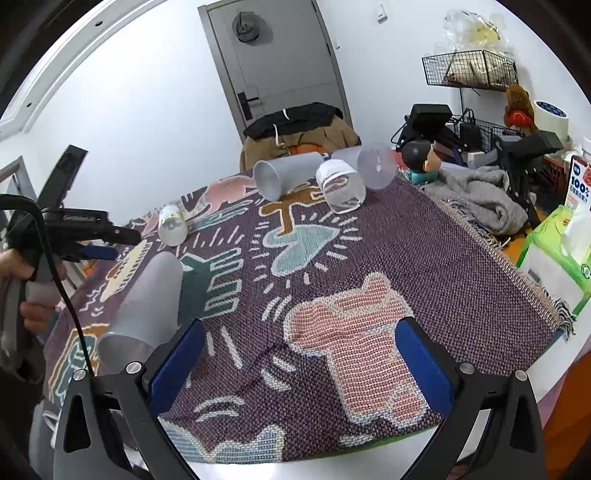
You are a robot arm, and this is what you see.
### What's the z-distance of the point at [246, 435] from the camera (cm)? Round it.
13cm

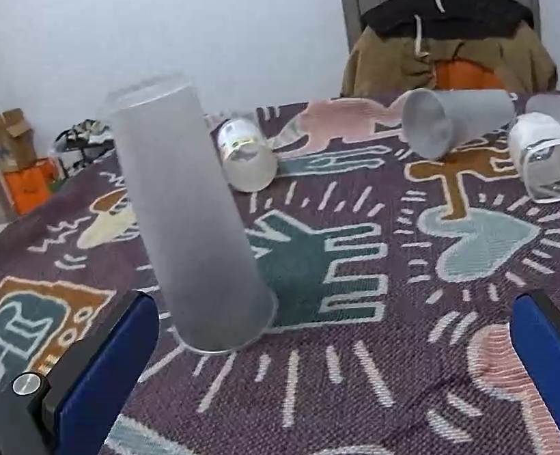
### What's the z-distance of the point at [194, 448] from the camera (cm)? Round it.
23cm

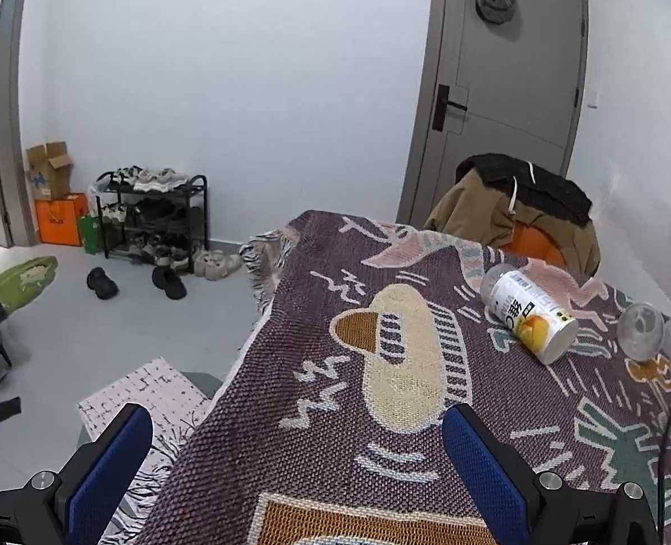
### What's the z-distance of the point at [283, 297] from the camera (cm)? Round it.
31cm

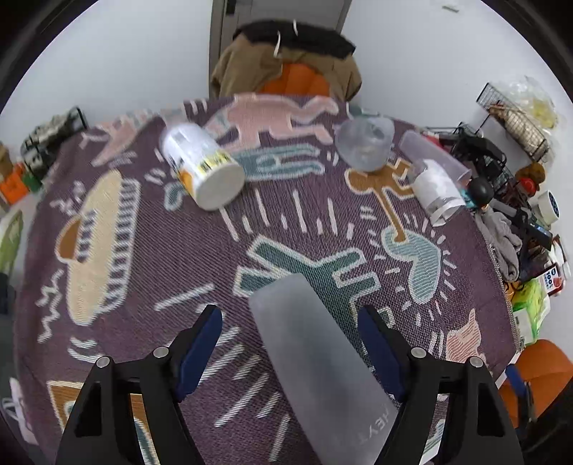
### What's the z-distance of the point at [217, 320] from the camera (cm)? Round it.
10cm

